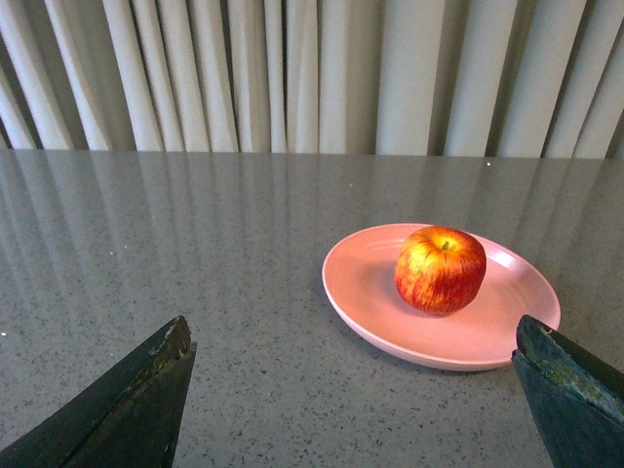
Between the point at (60,381) and the point at (328,249), the object deeper in the scene is the point at (328,249).
Between the plate located at (370,307) and the apple located at (440,269), the object deeper in the scene is the plate.
Between the point at (564,258) and the point at (146,292), the object deeper in the scene is the point at (564,258).
Between the point at (312,114) and the point at (98,349), the object deeper in the scene is the point at (312,114).
